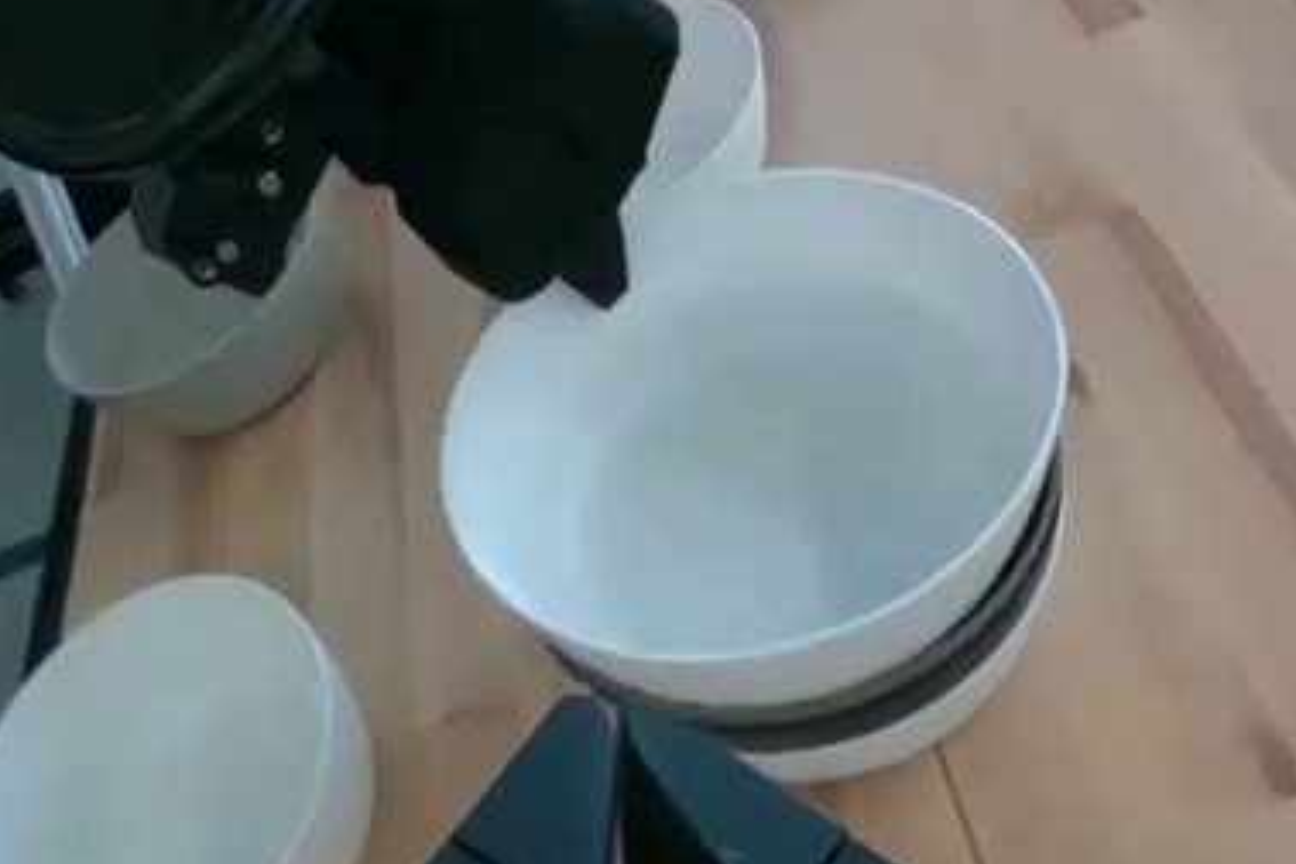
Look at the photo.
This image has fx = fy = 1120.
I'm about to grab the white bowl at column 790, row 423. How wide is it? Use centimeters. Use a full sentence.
The width of the white bowl at column 790, row 423 is 15.2 cm.
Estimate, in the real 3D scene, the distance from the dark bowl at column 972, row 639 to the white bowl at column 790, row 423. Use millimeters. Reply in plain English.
Straight-line distance, the dark bowl at column 972, row 639 to the white bowl at column 790, row 423: 88 mm.
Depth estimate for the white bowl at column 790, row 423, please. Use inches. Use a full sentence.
Relative to the camera, the white bowl at column 790, row 423 sits at a depth of 12.8 in.
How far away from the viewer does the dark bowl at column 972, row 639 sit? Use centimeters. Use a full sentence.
Relative to the camera, the dark bowl at column 972, row 639 sits at a depth of 26.6 cm.
